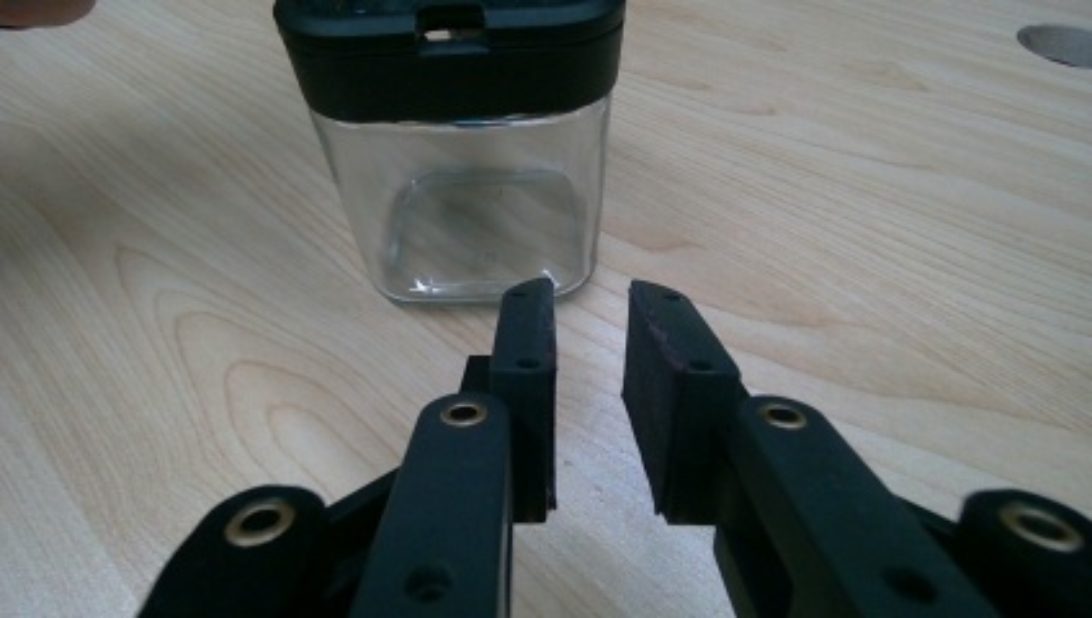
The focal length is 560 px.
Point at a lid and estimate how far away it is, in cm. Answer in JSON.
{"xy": [439, 60], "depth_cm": 10.8}
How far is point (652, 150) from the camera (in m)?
0.224
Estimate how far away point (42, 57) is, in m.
0.279
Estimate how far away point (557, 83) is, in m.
0.112
